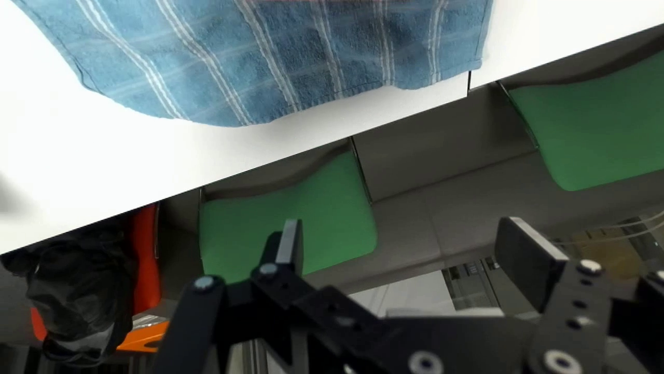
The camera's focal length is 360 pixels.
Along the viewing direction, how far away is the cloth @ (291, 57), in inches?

About 14.3 inches

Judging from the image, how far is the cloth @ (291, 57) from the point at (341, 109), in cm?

About 10.8 centimeters

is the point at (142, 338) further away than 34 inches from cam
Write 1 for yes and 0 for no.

1

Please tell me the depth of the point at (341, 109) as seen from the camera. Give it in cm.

About 44.8 centimeters

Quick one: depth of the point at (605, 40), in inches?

About 17.0 inches

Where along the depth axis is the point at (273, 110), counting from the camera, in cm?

About 41.2 centimeters

